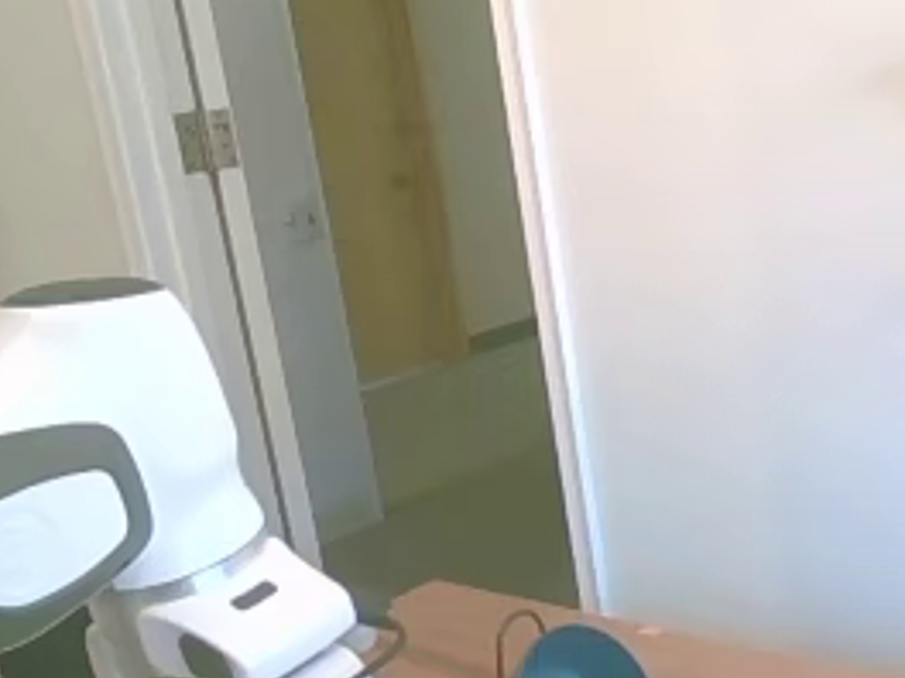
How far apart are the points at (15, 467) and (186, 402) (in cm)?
8.5
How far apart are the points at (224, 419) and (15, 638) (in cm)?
13.1
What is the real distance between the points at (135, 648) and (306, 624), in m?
0.084
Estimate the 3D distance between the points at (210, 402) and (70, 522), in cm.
8.9
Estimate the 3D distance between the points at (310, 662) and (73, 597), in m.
0.109
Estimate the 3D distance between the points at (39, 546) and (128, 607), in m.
0.082
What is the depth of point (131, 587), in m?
0.604
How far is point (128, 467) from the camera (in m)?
0.559
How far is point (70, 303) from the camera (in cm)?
56.4
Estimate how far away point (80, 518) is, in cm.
54.0
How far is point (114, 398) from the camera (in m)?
0.568
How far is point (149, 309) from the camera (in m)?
0.582
